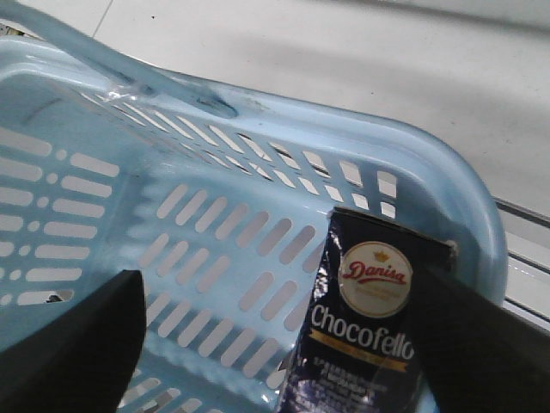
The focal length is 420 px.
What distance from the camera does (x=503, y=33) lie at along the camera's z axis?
34.6 cm

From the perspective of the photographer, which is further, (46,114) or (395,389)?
(46,114)

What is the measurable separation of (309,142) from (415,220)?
0.188 feet

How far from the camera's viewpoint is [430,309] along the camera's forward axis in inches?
4.19

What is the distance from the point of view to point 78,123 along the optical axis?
0.286m

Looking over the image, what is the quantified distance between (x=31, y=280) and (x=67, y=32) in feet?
0.805

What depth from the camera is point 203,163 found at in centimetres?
34.7

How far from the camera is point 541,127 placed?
0.325 m

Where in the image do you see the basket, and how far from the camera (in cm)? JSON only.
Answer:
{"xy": [215, 240], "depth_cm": 35.4}

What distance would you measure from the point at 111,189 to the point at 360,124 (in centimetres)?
26.9

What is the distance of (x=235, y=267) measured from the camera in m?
0.343

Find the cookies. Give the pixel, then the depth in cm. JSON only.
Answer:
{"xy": [370, 335], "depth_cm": 15.9}

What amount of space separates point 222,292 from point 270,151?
17.1cm

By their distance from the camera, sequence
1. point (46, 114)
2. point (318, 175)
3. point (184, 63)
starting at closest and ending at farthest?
point (318, 175)
point (46, 114)
point (184, 63)

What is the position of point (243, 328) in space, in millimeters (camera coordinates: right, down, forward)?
(-24, 106, 332)

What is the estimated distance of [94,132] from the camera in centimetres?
30.4

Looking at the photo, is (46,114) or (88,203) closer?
(46,114)

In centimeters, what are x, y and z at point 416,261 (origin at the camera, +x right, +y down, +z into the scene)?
(4.9, 2.4, 14.7)

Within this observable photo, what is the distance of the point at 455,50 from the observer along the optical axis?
35.9 cm
